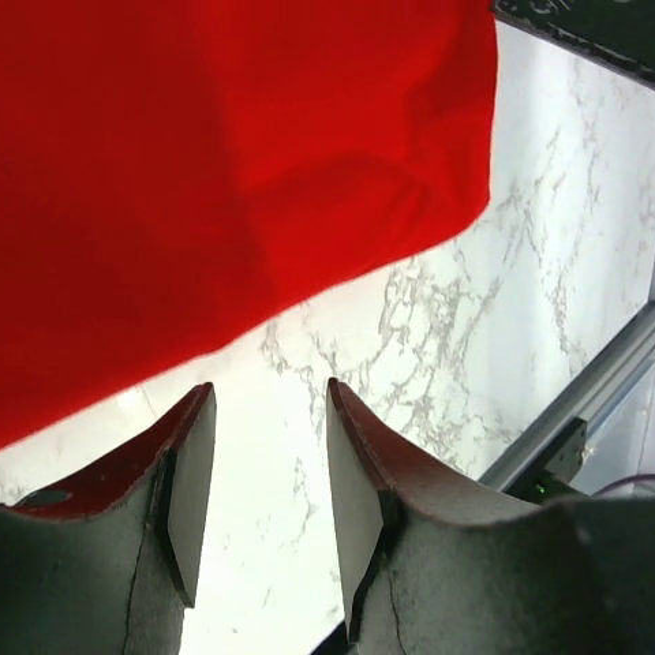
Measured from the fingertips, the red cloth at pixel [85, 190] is 7.9 centimetres away.
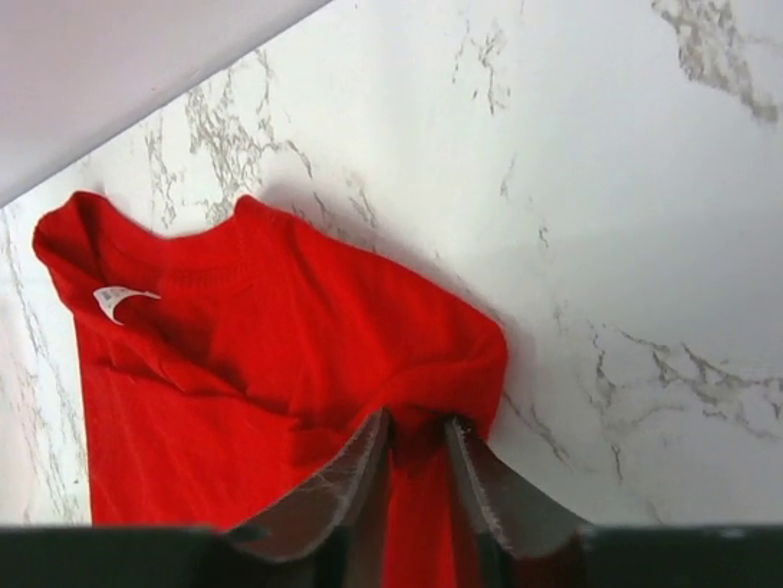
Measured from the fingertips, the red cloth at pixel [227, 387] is 9.7 centimetres away.
